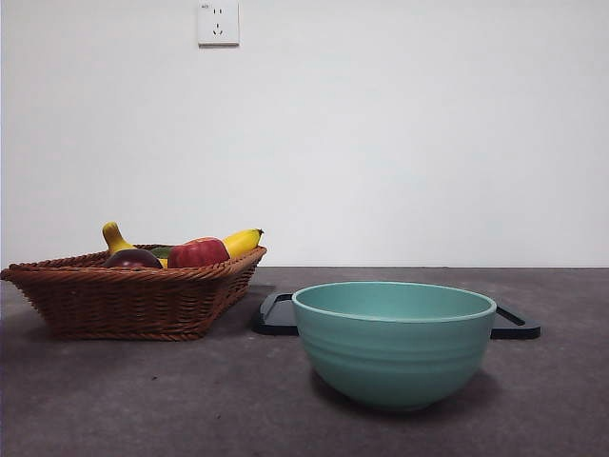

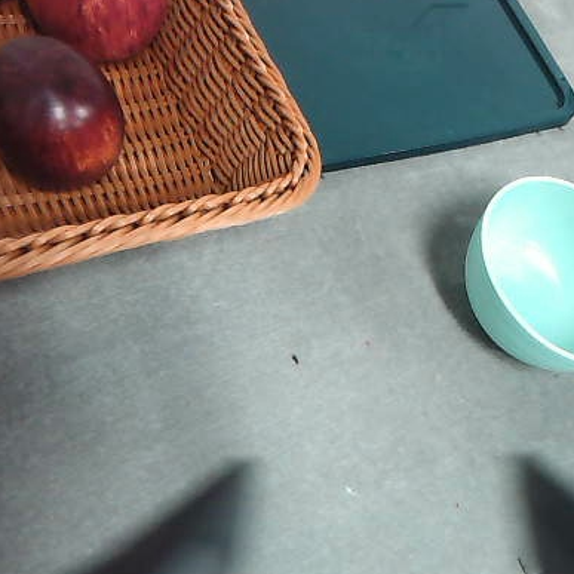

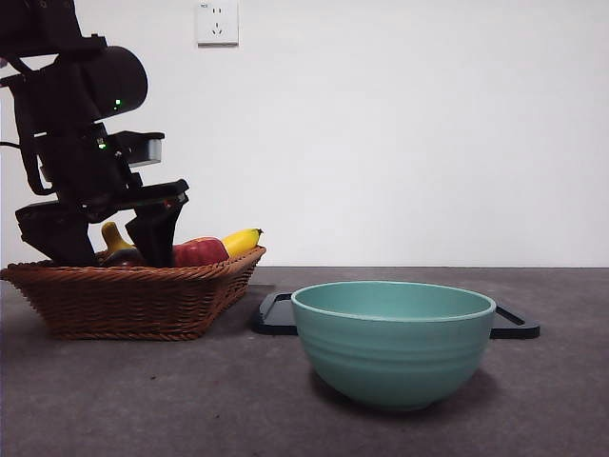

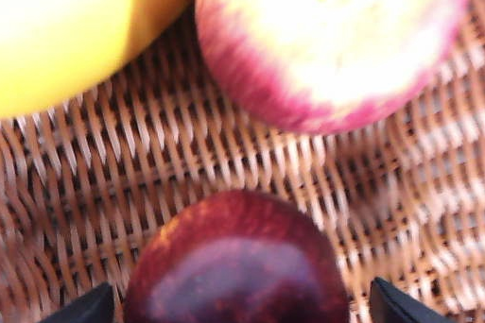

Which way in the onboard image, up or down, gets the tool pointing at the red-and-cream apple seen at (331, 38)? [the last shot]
Up.

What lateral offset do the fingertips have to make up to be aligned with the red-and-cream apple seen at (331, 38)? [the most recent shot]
1.9cm to the right.

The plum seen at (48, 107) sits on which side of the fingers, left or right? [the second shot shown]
Left.

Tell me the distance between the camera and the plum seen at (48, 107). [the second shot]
28.1cm.

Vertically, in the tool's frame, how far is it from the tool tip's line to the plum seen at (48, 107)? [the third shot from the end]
5.2cm up.

